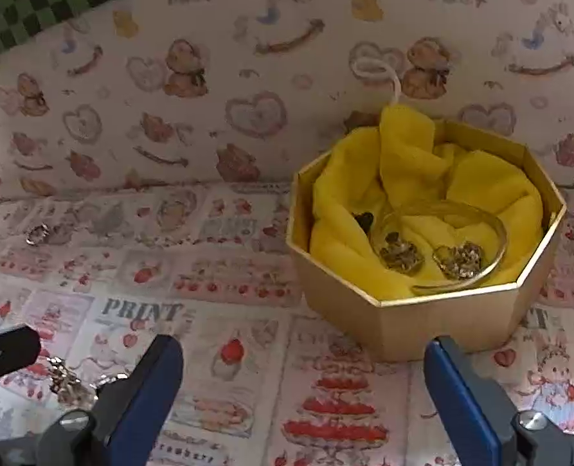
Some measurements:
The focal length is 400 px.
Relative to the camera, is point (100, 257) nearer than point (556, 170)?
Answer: No.
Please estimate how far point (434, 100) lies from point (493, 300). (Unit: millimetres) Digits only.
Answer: 119
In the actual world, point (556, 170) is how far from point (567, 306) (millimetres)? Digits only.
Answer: 98
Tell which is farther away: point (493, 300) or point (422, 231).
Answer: point (422, 231)
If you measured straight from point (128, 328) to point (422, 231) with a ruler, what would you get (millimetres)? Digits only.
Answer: 155
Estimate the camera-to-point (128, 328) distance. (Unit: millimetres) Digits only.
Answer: 190
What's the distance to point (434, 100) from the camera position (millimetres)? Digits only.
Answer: 191
